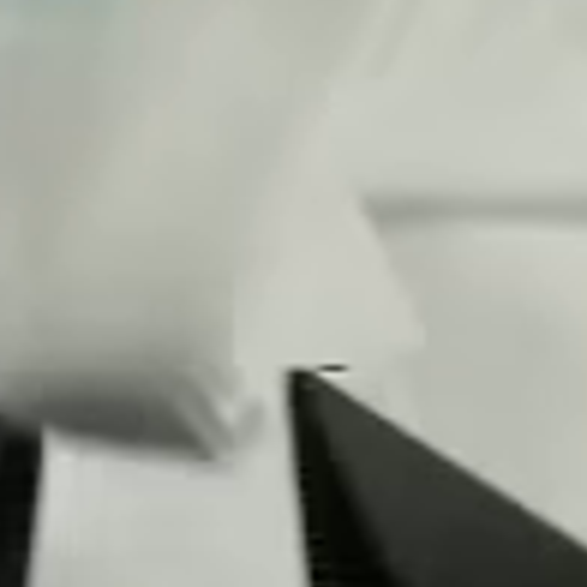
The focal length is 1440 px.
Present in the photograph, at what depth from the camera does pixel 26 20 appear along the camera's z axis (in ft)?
1.05

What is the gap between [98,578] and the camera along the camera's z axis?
1.165ft

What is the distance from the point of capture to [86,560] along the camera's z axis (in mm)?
353

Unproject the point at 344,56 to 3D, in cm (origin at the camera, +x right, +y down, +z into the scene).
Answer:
(1.3, -5.9, 36.0)

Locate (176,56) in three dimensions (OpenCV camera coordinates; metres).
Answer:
(-0.028, -0.057, 0.341)

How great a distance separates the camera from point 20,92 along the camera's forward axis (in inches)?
12.77

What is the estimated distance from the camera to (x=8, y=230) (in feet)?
1.08

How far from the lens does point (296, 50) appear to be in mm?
355

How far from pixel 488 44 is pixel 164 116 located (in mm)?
93

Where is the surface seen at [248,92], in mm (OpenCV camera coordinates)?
(-11, -49, 351)

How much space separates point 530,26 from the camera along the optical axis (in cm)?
38.4

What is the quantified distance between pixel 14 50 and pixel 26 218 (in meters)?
0.04

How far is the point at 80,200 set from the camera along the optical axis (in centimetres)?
33.6

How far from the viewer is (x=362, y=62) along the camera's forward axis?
363 millimetres

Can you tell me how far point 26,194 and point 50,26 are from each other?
0.128ft
